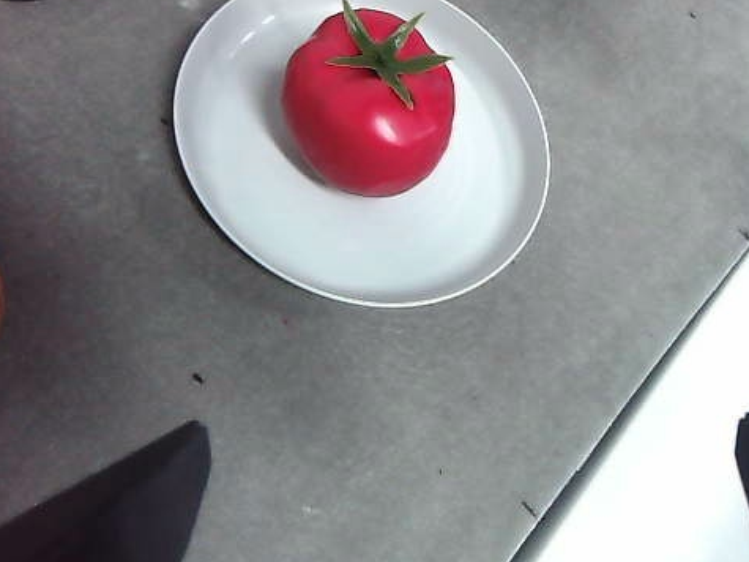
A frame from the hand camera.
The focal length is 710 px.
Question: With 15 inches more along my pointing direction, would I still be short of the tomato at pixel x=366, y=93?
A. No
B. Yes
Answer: A.

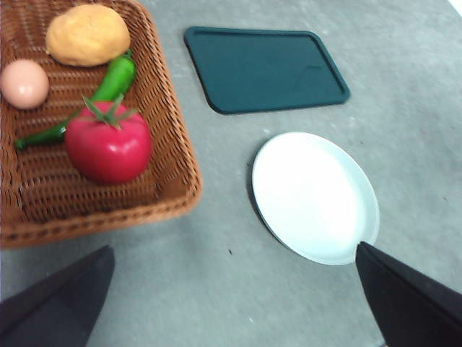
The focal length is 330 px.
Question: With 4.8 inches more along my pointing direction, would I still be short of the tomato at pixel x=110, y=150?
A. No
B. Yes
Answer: B.

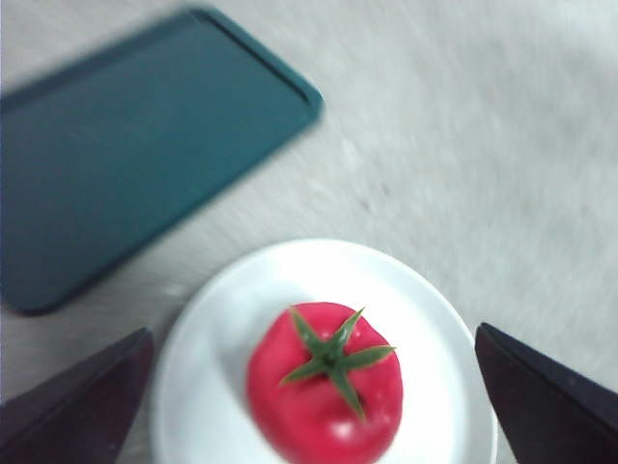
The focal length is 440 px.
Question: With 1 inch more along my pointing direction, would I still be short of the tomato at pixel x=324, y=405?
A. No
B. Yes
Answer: B.

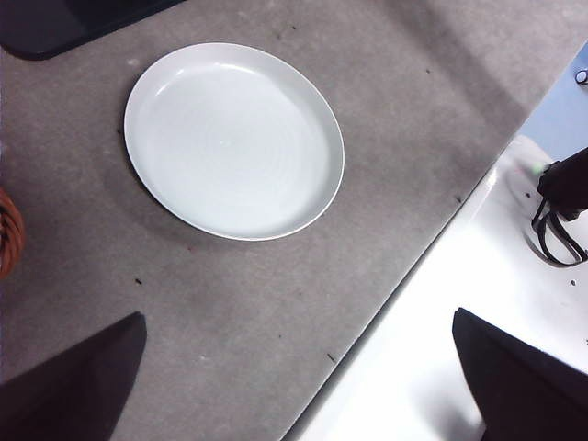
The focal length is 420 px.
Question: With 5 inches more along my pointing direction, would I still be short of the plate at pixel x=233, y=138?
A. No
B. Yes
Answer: B.

